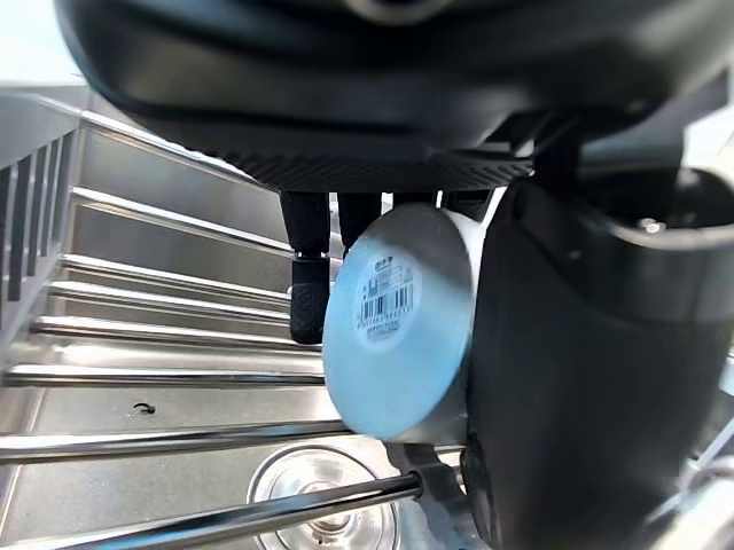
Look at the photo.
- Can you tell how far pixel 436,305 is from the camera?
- 7.1 centimetres
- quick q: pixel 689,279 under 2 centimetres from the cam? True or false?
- false
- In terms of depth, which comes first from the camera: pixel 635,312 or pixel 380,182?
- pixel 635,312
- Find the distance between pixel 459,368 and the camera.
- 6.4 centimetres
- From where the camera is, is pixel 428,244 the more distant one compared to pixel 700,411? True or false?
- true
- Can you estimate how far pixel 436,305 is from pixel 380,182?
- 3.2 centimetres
